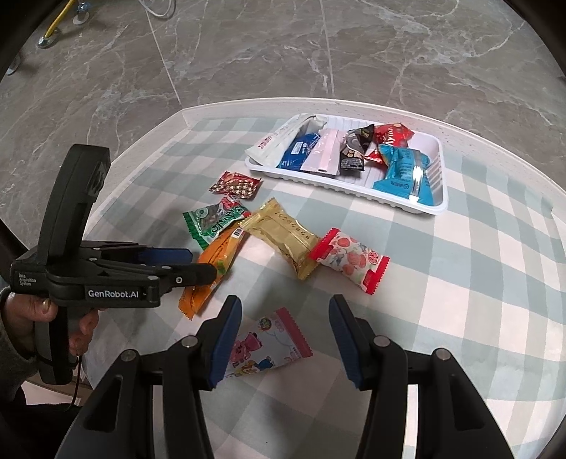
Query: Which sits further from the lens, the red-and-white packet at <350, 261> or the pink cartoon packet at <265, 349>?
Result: the red-and-white packet
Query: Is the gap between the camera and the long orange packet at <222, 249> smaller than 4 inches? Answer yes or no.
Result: no
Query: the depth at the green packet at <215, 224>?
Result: about 10.1 inches
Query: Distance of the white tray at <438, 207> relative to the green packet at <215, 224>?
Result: about 10.3 inches
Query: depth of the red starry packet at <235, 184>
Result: about 11.6 inches
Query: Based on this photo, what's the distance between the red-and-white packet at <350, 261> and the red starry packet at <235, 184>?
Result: about 7.4 inches
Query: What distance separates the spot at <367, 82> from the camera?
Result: about 11.8 inches
